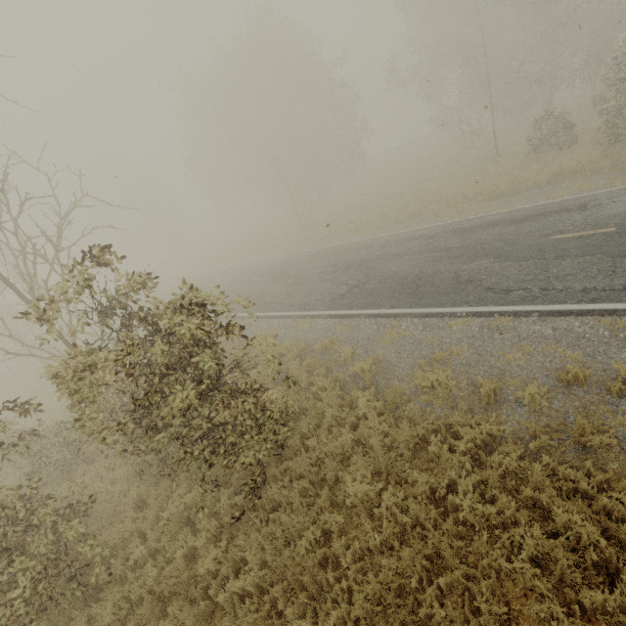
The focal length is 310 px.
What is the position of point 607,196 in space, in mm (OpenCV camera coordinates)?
(10121, -4012, 10742)

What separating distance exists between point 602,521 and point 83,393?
24.4 feet

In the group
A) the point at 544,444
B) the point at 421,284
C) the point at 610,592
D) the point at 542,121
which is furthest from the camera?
the point at 542,121

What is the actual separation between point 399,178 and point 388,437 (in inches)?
974

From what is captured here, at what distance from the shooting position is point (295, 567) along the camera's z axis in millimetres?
4895

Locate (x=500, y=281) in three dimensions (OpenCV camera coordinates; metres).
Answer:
(5.48, -0.93, 9.16)

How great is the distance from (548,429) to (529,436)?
1.15 feet

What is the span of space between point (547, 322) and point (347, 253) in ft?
34.1

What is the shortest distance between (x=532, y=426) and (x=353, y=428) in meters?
3.51

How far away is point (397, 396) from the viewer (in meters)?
6.93

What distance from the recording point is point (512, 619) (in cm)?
393

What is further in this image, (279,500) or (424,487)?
(279,500)

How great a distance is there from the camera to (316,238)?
22094 millimetres

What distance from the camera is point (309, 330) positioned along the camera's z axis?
38.8ft

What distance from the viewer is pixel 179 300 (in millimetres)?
4660

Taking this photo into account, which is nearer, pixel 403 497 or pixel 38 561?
pixel 403 497

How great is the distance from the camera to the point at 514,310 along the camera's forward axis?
802cm

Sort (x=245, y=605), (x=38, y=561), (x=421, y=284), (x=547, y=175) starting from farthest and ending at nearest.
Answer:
(x=547, y=175)
(x=421, y=284)
(x=38, y=561)
(x=245, y=605)

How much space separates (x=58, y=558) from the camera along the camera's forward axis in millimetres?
5832

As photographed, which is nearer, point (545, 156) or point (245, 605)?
point (245, 605)

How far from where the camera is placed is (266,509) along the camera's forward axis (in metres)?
6.26

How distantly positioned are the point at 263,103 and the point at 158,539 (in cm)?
2881
